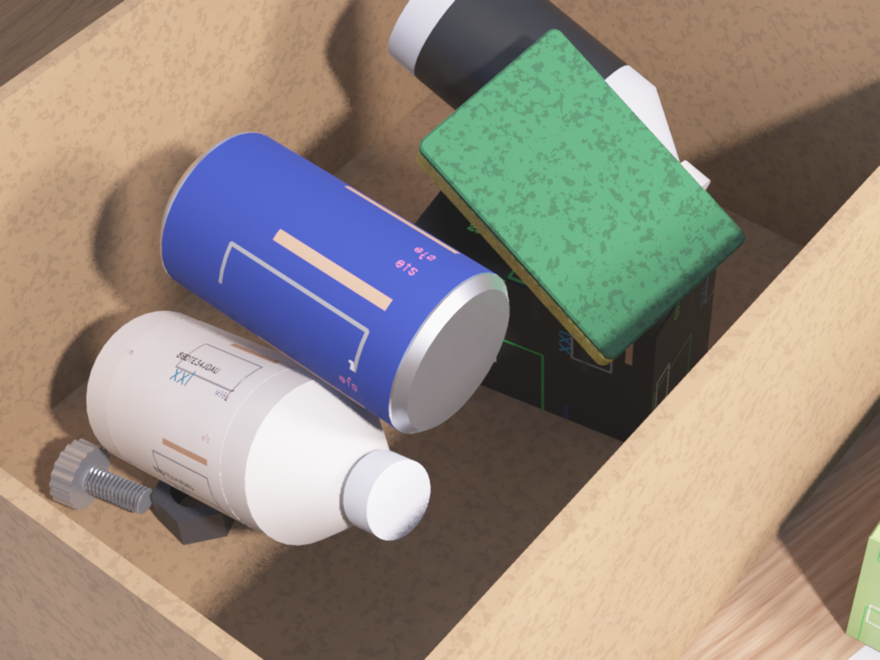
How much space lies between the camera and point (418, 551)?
0.727m

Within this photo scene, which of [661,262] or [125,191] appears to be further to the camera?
[125,191]

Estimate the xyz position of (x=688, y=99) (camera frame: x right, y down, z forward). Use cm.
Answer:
(11.7, -10.9, 82.2)

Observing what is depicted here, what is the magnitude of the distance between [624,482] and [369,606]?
0.648ft

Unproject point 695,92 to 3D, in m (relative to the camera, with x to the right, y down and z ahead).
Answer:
(0.119, -0.111, 0.816)

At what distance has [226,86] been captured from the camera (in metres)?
0.779

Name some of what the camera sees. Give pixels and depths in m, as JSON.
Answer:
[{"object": "bolt", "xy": [94, 479], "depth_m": 0.735}, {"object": "sponge", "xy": [578, 196], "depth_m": 0.673}]

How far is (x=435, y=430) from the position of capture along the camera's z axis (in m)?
0.769

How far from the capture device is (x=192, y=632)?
1.672 feet

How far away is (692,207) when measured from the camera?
0.675 m

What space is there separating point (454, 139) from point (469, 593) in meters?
0.185

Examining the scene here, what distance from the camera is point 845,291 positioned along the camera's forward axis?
0.641m

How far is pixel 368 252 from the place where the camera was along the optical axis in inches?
24.17

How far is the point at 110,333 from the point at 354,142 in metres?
0.169

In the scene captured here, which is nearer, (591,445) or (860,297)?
(860,297)

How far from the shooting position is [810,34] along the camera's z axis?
0.748m

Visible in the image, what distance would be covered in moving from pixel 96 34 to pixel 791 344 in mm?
300

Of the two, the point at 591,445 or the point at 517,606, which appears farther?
the point at 591,445
